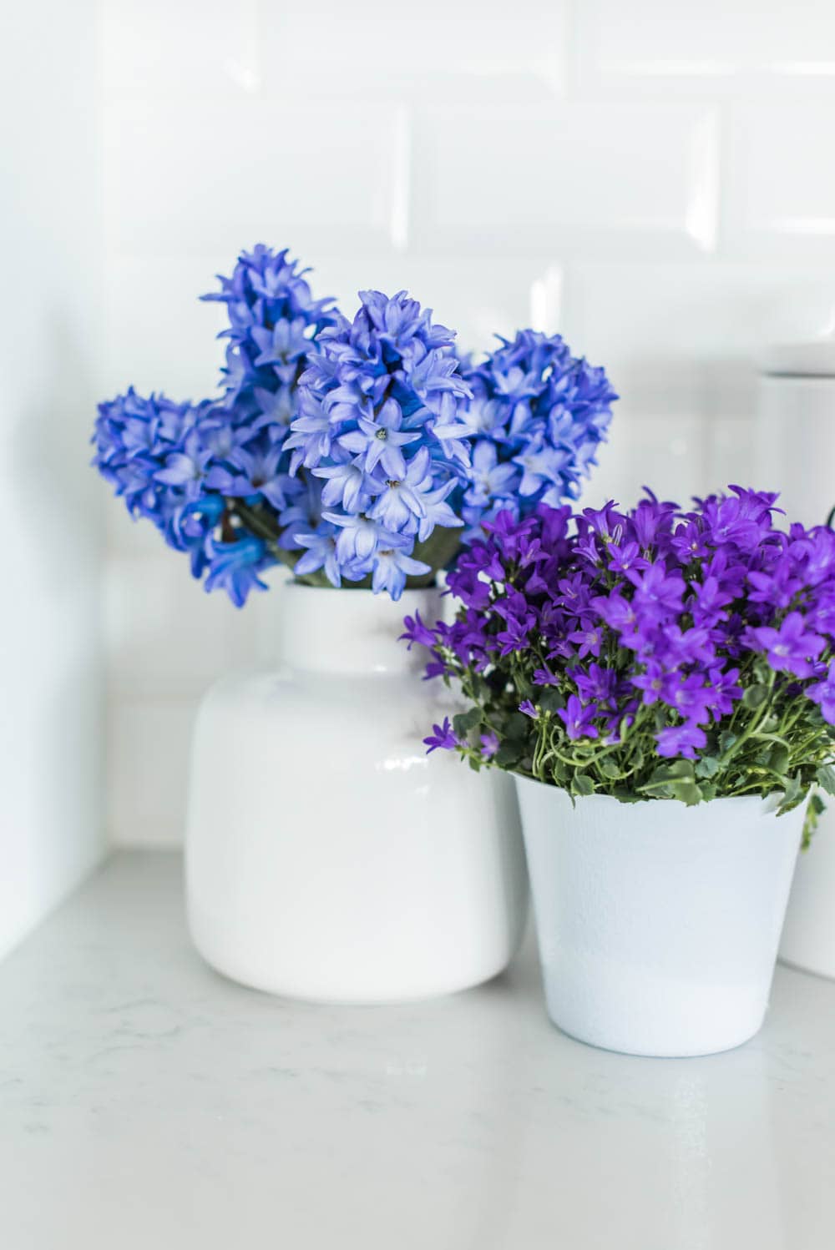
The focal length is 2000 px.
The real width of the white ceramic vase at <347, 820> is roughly 15.6 cm.
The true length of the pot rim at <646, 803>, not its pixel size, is 12.5 cm.
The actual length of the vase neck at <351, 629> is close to 7.3 cm.
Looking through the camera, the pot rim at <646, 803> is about 86.7 cm away.
